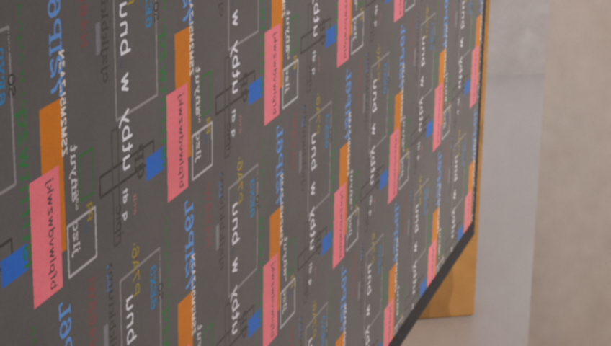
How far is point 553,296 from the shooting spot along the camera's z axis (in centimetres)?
137.3

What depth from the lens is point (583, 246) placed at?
4.263 ft

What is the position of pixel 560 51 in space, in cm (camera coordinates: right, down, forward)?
(21.2, -10.1, 132.7)

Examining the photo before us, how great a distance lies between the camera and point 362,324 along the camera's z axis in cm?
67.2

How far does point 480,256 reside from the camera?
341.8cm

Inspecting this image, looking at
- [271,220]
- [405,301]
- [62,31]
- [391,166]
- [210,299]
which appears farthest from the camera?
[405,301]

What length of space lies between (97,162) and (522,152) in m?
3.780

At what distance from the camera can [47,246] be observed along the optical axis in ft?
1.239

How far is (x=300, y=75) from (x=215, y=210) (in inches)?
3.33

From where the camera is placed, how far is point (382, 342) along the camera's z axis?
0.710 metres

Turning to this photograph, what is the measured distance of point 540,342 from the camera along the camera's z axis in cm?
141.2

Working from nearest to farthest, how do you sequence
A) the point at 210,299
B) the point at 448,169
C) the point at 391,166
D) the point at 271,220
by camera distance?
the point at 210,299, the point at 271,220, the point at 391,166, the point at 448,169

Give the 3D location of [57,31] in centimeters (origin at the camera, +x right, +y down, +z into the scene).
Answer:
(-5.8, -3.3, 37.0)

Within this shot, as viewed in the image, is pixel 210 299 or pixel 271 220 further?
pixel 271 220

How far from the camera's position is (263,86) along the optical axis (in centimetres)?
51.5

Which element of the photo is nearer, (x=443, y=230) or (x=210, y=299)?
(x=210, y=299)

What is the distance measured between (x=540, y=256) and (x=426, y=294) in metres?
0.630

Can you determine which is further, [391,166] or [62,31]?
[391,166]

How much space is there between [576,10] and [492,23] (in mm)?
3559

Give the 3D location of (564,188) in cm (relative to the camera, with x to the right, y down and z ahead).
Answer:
(21.6, 1.3, 133.4)

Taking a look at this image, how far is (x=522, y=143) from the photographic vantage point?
420.1 cm

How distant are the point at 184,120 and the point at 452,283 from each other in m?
2.658

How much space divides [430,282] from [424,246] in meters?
0.031
